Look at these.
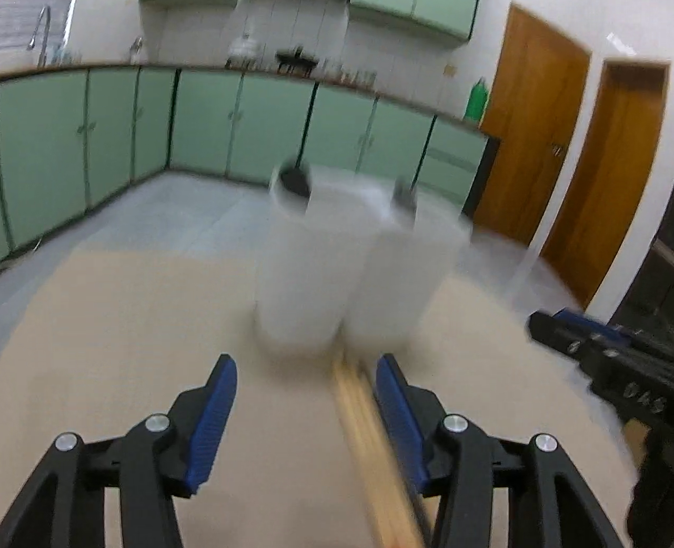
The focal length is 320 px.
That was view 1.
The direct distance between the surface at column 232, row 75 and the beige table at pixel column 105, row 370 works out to 2.01 meters.
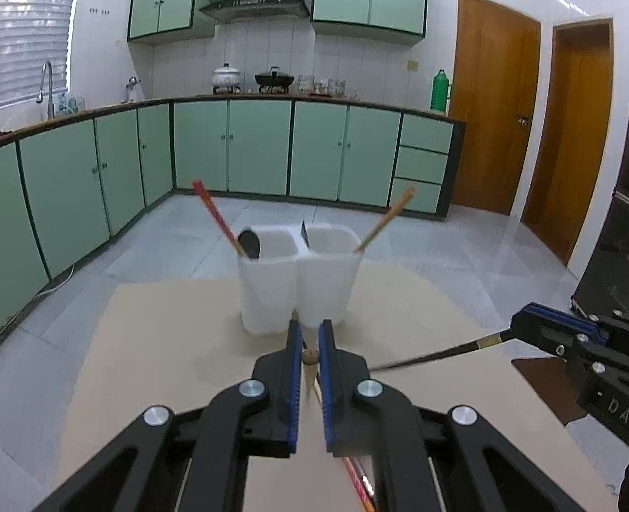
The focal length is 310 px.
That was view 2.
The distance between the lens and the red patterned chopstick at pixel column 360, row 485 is 0.21 meters.
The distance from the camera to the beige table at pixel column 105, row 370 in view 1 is 0.17 meters.
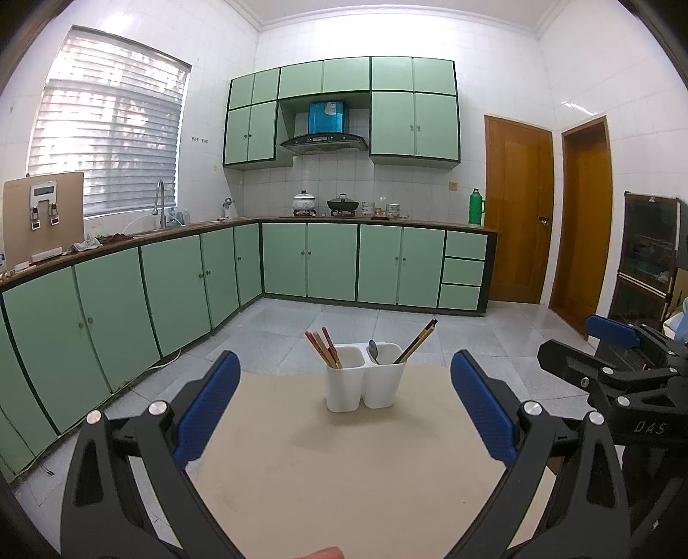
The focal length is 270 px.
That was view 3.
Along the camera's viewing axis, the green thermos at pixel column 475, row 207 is 2.06 meters out.
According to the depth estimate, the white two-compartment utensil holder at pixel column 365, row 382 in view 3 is 0.46 meters from the camera.
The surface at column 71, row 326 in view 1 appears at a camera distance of 0.19 meters.
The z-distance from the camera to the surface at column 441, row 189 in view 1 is 1.92 meters.
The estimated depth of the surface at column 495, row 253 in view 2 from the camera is 1.80 meters.
